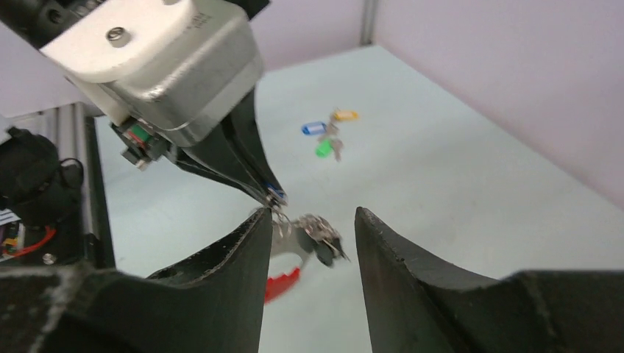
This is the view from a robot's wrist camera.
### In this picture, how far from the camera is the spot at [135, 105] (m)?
0.089 m

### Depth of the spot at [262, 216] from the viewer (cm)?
12.5 cm

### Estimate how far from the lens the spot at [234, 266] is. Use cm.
8.0 cm

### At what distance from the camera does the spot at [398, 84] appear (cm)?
72.9 cm

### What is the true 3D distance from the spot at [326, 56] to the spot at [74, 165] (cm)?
65.7 cm

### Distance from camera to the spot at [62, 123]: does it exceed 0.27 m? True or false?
true

